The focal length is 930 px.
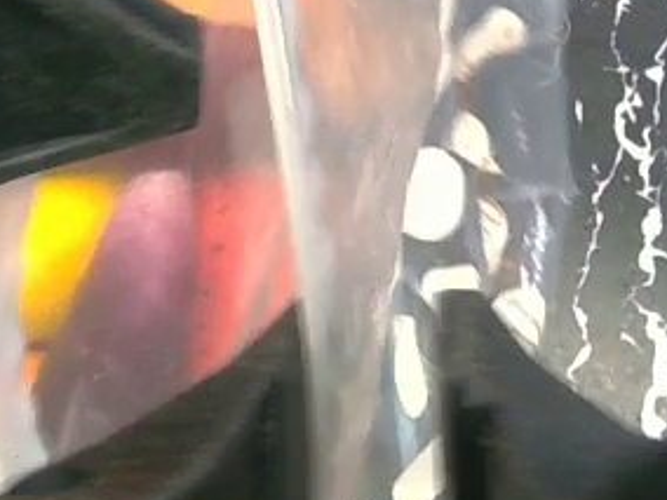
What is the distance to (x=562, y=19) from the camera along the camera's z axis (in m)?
0.418

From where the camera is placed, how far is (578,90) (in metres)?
0.410

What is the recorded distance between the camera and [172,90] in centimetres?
13.3

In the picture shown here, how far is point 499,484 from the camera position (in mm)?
72

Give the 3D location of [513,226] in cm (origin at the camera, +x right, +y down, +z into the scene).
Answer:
(7.8, -1.0, 39.6)

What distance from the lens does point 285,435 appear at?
0.317 feet

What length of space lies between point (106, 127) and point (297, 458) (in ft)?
0.184

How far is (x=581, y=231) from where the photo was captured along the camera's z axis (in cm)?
39.7

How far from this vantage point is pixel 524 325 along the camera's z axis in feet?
1.285

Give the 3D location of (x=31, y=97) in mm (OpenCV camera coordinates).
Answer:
(-39, -20, 124)

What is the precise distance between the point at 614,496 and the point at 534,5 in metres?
0.406

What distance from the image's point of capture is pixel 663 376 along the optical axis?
37.9 centimetres

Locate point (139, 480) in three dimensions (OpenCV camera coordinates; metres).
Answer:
(-0.015, 0.018, 0.075)

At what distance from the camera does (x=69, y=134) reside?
5.13 inches
